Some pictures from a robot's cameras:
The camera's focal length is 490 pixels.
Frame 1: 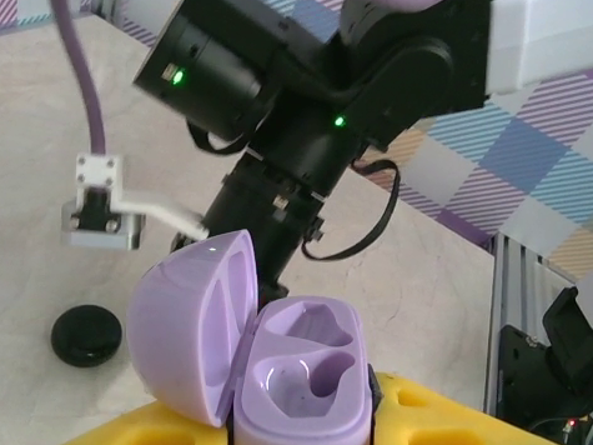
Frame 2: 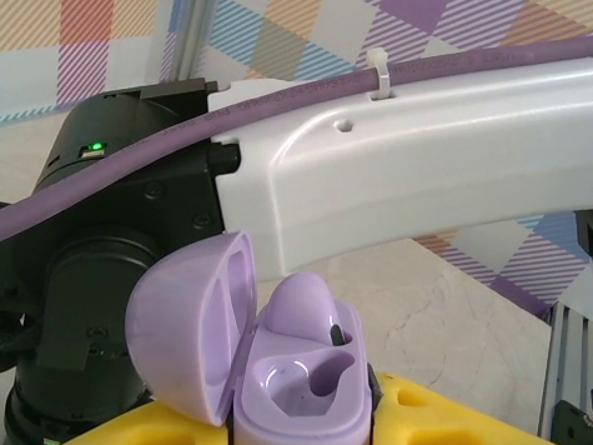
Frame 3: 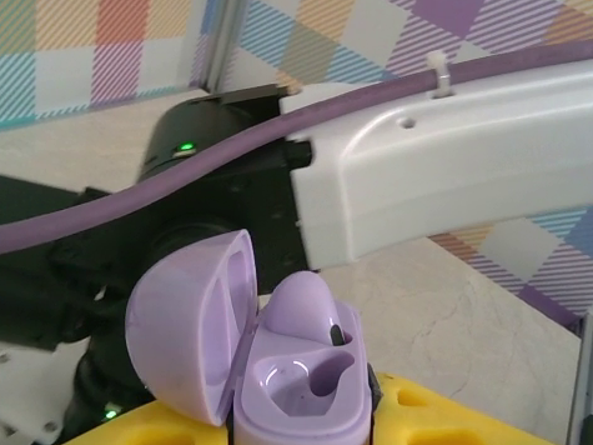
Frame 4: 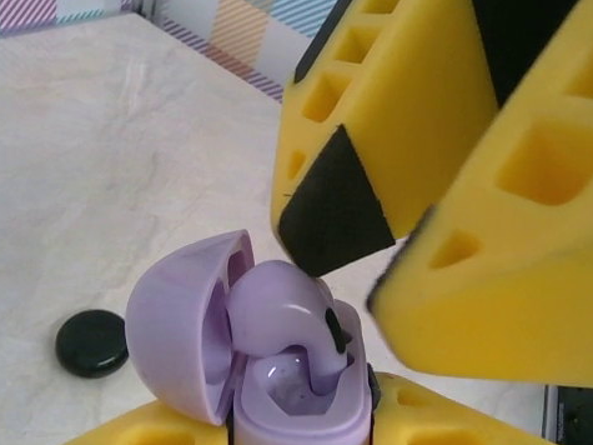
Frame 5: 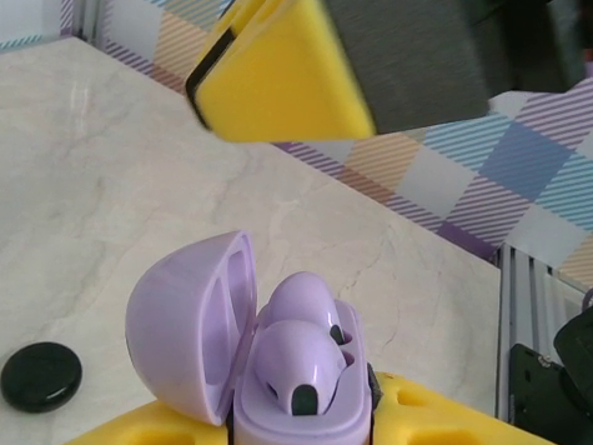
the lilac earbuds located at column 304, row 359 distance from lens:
66 mm
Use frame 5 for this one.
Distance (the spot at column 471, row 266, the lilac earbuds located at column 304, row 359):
621 mm
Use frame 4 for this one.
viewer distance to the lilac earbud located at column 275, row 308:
72 mm
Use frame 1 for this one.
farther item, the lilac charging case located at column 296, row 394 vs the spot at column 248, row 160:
the spot at column 248, row 160
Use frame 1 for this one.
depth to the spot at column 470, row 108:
245 mm
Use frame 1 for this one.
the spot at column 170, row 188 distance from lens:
536 mm
